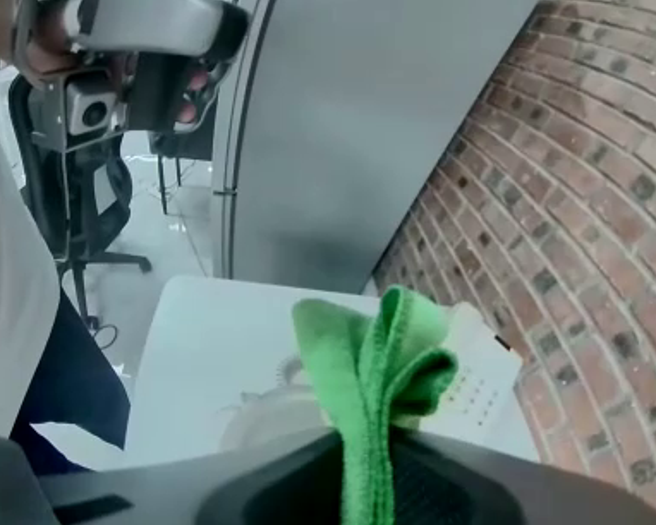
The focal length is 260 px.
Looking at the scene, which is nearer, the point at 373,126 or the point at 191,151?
the point at 373,126

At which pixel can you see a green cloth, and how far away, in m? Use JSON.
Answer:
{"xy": [364, 426], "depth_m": 0.086}

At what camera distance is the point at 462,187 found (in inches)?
25.22

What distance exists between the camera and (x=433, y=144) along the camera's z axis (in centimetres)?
62.5

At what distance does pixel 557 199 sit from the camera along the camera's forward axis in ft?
1.22

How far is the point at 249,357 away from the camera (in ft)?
1.04

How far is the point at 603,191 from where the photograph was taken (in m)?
0.28

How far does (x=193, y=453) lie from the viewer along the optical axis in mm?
223

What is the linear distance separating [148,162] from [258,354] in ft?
7.21

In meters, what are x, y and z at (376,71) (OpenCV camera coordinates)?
(0.091, -0.417, 0.498)

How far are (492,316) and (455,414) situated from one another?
0.28 meters

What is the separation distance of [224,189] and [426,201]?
0.60 meters

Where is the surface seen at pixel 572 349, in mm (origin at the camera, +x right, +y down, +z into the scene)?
(400, 134, 297)

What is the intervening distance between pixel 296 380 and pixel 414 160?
61.2 centimetres

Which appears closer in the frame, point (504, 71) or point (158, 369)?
point (158, 369)

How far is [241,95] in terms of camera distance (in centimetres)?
50.5

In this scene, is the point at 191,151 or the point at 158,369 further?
the point at 191,151

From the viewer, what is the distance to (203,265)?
4.388 feet
